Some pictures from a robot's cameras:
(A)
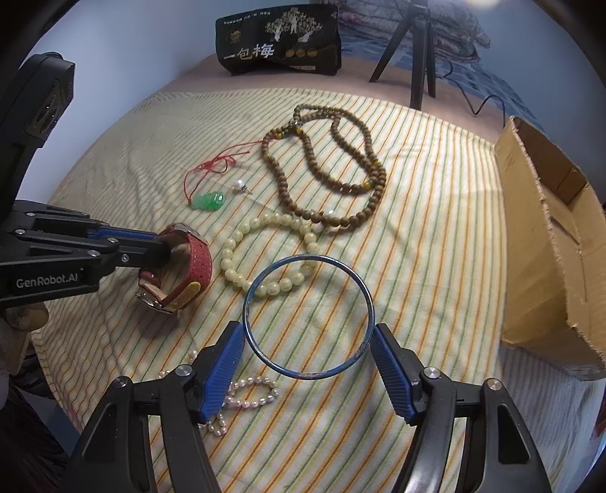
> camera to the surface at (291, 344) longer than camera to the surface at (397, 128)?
no
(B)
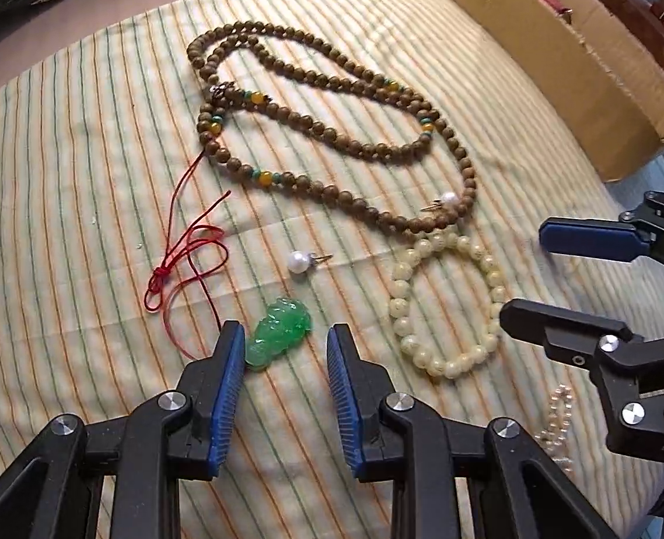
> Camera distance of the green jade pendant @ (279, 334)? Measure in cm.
13.1 cm
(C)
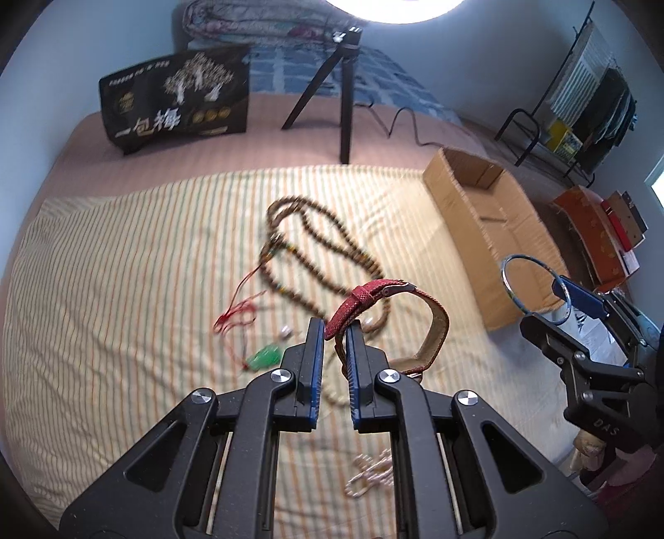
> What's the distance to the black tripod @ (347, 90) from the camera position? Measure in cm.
29.2 cm
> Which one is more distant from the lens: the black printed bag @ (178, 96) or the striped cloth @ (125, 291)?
the black printed bag
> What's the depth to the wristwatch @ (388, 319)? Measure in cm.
24.0 cm
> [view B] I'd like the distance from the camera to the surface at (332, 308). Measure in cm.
13.9 cm
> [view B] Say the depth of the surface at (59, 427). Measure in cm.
5.8 cm
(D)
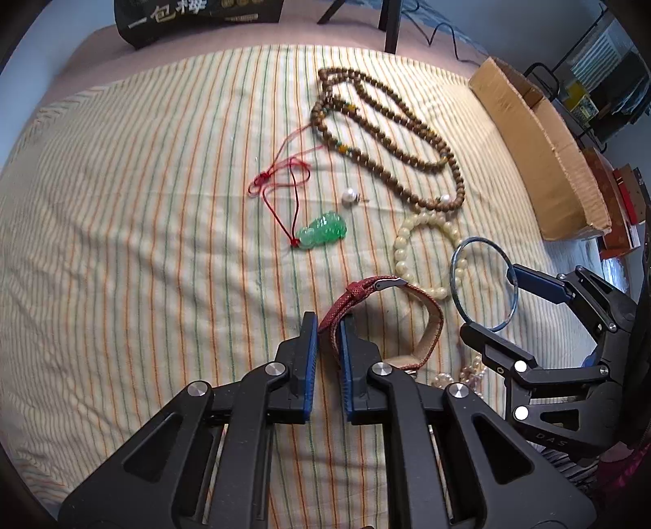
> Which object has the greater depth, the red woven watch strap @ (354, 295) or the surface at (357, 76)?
the surface at (357, 76)
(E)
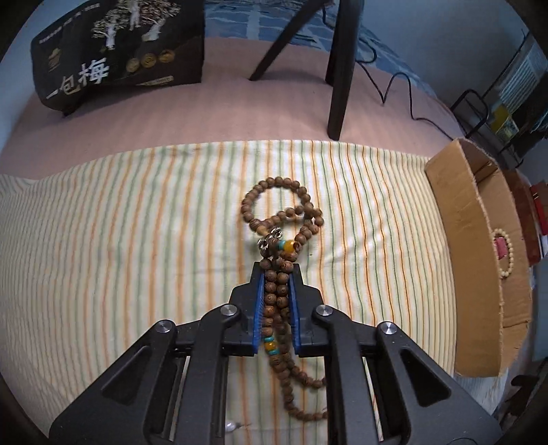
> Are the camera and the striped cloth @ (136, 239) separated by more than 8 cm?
yes
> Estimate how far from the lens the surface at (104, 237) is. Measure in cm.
11.4 cm
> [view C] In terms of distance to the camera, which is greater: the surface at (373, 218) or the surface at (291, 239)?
the surface at (373, 218)
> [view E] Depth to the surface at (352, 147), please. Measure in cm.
18.6 cm
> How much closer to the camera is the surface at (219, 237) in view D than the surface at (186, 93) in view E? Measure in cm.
5.7 cm
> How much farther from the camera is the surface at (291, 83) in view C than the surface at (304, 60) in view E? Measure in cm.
25.7 cm
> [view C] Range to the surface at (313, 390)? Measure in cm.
7.0 cm
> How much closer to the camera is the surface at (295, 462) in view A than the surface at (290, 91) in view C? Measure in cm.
40.2 cm
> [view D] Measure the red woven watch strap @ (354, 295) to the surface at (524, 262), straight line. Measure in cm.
18.1 cm
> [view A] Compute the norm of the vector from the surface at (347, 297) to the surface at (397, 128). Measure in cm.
20.1 cm
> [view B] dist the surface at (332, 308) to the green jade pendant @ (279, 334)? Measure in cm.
2.3 cm
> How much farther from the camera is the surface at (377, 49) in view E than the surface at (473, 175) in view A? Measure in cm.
31.7 cm
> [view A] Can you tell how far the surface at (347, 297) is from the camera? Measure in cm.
13.4 cm
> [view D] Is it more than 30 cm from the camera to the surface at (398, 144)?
no
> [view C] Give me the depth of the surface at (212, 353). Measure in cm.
18.8 cm
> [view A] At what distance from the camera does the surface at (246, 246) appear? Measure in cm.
15.3 cm
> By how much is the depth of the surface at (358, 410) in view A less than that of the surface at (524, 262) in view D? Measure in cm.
7.4 cm
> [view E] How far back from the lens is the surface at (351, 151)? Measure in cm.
18.6 cm
